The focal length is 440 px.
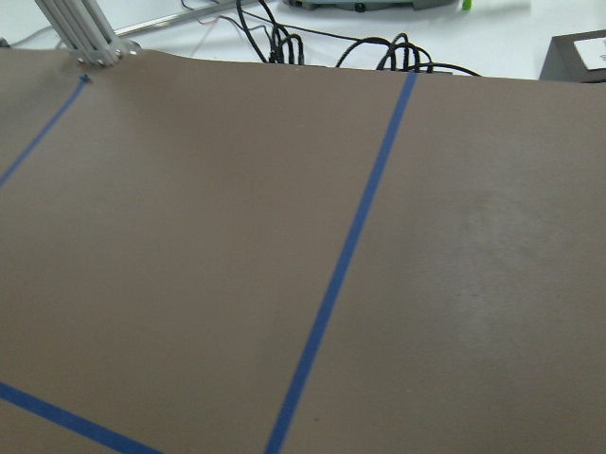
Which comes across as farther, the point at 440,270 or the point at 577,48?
the point at 577,48

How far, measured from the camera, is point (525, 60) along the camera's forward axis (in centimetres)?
55.5

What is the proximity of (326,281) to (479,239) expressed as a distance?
0.122 metres

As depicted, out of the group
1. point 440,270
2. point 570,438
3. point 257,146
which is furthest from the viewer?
point 257,146

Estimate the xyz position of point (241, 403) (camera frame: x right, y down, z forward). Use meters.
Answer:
(-0.042, 0.122, 0.299)

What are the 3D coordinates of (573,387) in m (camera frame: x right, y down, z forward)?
(0.173, 0.104, 0.279)

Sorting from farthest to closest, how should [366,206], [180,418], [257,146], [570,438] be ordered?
[257,146]
[366,206]
[180,418]
[570,438]

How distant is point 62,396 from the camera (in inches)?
12.48

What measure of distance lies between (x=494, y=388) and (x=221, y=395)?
18.3 cm

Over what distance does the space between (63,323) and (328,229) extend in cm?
22.3

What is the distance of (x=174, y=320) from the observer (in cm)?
33.5

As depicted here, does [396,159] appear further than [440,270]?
Yes

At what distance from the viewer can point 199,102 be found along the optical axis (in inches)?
17.67

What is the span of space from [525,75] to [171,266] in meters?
0.486

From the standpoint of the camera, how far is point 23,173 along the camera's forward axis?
43.0cm

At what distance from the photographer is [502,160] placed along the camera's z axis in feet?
1.210

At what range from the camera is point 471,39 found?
0.590 m

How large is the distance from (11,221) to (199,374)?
241 mm

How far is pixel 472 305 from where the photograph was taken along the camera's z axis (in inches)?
12.30

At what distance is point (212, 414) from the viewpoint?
298 mm

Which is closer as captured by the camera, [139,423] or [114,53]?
[139,423]

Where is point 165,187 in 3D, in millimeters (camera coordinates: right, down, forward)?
(-126, -34, 399)
